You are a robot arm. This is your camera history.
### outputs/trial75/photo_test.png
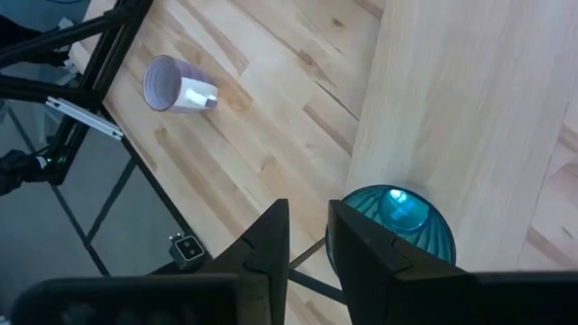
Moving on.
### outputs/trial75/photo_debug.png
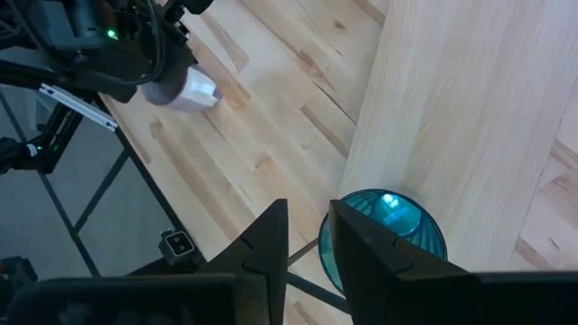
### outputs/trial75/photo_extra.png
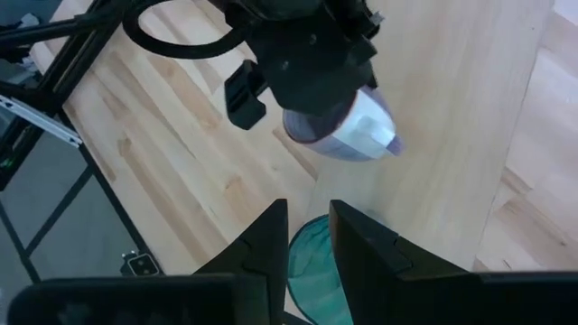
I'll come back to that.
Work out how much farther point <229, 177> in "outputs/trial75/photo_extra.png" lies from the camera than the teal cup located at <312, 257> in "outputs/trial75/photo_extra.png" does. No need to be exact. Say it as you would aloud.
Twenty-five centimetres.

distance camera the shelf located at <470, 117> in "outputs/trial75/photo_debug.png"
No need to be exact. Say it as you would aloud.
Thirty-two centimetres.

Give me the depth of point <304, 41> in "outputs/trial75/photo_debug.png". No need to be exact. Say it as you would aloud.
Forty-five centimetres.

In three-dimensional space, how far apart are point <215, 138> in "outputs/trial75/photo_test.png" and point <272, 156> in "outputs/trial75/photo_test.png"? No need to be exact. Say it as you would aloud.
Twelve centimetres.

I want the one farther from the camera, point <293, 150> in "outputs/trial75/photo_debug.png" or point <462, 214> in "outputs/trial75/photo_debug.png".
Point <293, 150> in "outputs/trial75/photo_debug.png".

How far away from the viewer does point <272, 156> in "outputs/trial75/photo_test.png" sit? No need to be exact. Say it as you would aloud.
Forty-eight centimetres.

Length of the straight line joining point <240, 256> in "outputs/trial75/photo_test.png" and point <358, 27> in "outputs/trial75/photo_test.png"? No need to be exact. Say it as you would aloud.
Forty-two centimetres.

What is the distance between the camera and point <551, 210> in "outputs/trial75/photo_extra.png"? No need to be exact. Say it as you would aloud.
Thirty-three centimetres.

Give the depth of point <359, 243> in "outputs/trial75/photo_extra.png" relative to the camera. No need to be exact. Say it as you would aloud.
Eight centimetres.

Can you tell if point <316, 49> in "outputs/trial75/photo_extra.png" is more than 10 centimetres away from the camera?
Yes.

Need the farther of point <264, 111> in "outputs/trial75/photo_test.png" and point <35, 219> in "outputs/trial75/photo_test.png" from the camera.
Point <35, 219> in "outputs/trial75/photo_test.png".

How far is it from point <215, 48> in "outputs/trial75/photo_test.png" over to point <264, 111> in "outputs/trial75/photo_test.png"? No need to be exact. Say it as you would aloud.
Sixteen centimetres.

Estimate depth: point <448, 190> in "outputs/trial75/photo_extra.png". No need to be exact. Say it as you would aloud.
Thirty-three centimetres.

